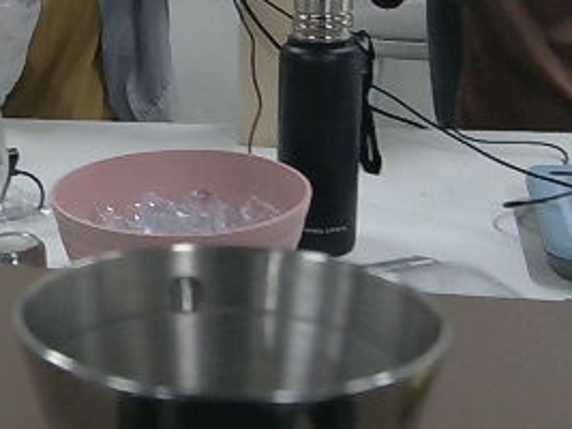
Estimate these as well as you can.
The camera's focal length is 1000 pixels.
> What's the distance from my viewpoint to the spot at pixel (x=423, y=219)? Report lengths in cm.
96.4 cm
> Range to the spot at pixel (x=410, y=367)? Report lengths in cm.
21.0 cm
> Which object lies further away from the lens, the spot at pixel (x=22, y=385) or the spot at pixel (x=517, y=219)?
The spot at pixel (x=517, y=219)
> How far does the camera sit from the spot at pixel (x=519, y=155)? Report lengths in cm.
114.2 cm
